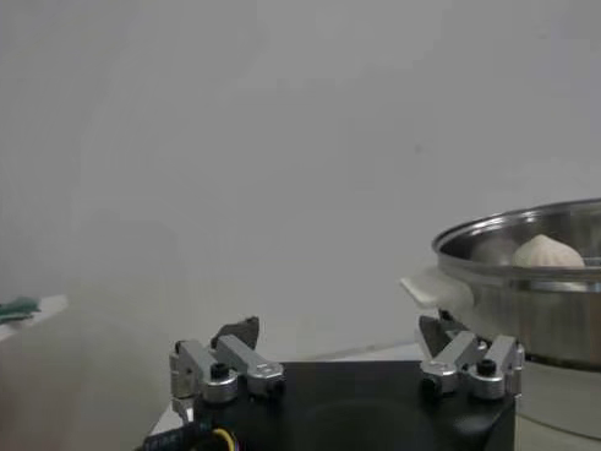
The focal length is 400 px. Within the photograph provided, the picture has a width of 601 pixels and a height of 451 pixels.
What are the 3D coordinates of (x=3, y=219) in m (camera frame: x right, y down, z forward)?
(-0.496, -0.009, 0.689)

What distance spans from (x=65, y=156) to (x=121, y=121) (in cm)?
11.0

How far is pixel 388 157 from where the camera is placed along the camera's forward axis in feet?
2.15

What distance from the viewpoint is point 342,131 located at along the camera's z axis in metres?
0.65

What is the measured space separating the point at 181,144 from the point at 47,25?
274 millimetres

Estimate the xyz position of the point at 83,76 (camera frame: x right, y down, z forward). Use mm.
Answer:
(-344, -236, 654)

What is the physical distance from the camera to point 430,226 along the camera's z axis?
0.67 metres

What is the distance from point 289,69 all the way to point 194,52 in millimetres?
153

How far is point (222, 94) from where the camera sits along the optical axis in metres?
0.65

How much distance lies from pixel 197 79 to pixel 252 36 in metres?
0.11

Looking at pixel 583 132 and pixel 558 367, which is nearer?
pixel 558 367

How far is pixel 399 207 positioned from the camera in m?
0.67

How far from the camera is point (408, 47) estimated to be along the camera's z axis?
63.3cm

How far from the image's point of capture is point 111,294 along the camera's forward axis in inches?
27.60

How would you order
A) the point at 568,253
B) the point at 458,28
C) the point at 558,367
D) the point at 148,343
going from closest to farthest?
the point at 558,367 < the point at 568,253 < the point at 458,28 < the point at 148,343

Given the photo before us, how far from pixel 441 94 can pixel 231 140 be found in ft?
1.14

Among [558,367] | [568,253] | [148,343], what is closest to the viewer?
[558,367]

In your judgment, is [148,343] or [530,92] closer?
[530,92]

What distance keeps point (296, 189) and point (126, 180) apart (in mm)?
280

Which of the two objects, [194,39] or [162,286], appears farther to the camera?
[162,286]

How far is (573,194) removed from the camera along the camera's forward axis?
65.7 cm

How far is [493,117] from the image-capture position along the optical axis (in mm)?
643

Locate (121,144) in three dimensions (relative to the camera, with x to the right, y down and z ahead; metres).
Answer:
(-0.290, -0.132, 0.666)
